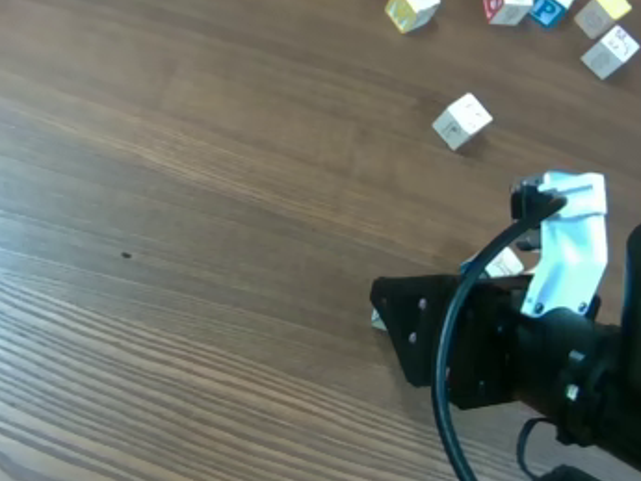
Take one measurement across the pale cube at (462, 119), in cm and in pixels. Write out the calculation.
Actual size ≈ 3.9 cm
Endpoints: (443, 136), (481, 104)
Size in pixels = √((481 − 443)² + (136 − 104)²) = 50 px
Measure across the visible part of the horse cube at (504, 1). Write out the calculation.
Actual size ≈ 4.2 cm
Endpoints: (484, 1), (532, 1)
Size in pixels = 532 − 484 = 48 px
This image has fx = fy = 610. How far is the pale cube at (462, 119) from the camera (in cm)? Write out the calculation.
Depth = focal length × actual size ÷ size in pixels = 610 × 3.9 ÷ 50 = 47.6 cm
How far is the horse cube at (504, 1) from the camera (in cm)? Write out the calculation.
Depth = focal length × actual size ÷ size in pixels = 610 × 4.2 ÷ 48 = 53.4 cm
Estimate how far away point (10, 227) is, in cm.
43.4
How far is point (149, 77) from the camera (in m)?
0.487
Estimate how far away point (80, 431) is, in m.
0.406
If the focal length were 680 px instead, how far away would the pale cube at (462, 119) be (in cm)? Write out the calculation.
Depth = focal length × actual size ÷ size in pixels = 680 × 3.9 ÷ 50 = 53.0 cm
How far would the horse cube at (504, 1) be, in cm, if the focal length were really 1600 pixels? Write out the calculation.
Depth = focal length × actual size ÷ size in pixels = 1600 × 4.2 ÷ 48 = 140.0 cm
